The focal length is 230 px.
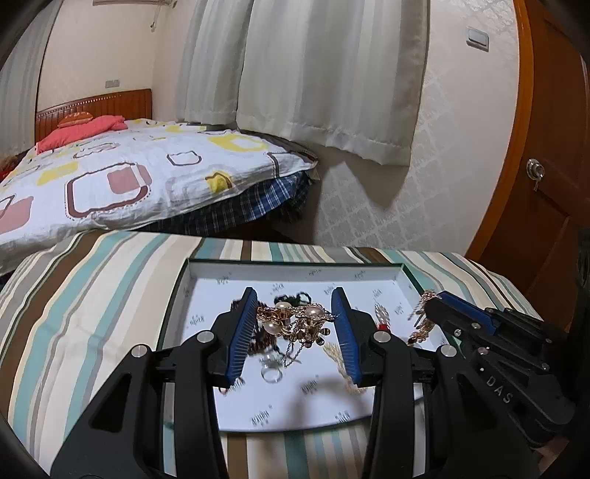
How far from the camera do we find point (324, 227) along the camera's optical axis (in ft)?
3.440

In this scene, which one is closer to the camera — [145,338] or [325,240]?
[145,338]

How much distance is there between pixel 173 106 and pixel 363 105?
1.854 metres

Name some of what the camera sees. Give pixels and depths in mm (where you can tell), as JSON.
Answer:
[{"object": "shallow white tray", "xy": [207, 273], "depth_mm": 290}, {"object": "chain", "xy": [422, 317]}, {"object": "striped cloth", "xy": [92, 295]}, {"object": "clear ring", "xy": [271, 374]}, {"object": "bed", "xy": [129, 177], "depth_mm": 493}, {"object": "wooden door", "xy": [546, 166]}]

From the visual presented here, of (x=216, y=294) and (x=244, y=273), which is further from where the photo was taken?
(x=244, y=273)

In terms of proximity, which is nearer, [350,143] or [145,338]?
[145,338]

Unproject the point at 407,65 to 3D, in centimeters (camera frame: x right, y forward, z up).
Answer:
(36.4, 50.6, 55.7)

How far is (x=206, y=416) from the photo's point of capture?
41 millimetres

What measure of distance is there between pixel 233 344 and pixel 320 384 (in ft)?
0.555

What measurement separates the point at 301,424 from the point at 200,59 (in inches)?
62.21

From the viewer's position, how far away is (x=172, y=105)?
1.633m

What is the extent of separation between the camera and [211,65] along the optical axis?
91.4cm

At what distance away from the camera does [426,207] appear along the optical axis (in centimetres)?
72.7

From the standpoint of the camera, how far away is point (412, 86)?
55.3 centimetres

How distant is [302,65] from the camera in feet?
2.183

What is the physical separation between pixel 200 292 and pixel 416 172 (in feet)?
2.535

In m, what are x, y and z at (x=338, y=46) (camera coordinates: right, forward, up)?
(0.166, 0.617, 0.721)

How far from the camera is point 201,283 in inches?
11.24
